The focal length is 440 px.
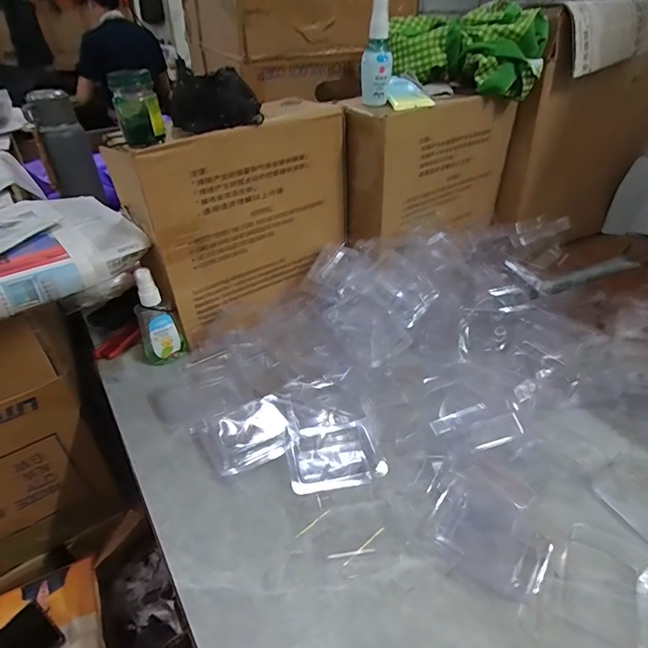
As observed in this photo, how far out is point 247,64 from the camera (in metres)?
0.70

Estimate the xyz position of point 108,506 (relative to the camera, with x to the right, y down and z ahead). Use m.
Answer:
(-0.368, 0.310, 0.747)

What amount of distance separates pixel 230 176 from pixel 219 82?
0.327ft

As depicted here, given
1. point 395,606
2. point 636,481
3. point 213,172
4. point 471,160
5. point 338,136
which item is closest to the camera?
point 395,606

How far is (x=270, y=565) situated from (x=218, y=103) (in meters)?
0.46

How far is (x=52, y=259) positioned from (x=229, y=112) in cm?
25.2

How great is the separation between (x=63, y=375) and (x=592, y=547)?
64.1 centimetres

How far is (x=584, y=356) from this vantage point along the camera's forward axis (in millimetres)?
534

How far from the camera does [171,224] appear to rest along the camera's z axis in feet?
1.66

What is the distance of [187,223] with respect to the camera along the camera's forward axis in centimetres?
51.9

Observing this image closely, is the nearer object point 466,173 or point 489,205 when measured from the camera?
point 466,173

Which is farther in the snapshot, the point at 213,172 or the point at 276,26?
the point at 276,26

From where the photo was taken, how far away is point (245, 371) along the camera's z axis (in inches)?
22.54

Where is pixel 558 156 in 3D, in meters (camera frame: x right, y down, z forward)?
(0.385, -0.276, 0.721)

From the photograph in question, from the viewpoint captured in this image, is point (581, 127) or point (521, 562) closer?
point (521, 562)

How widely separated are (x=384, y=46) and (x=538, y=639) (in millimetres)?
634

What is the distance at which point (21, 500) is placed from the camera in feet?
2.14

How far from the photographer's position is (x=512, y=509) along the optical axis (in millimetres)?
409

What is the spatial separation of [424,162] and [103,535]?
0.81m

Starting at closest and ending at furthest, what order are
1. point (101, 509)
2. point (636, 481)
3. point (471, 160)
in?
1. point (636, 481)
2. point (471, 160)
3. point (101, 509)

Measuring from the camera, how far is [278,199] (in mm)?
584

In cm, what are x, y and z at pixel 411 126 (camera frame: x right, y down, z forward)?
(11.3, -25.7, 57.0)

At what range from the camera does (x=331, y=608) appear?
34.8 centimetres
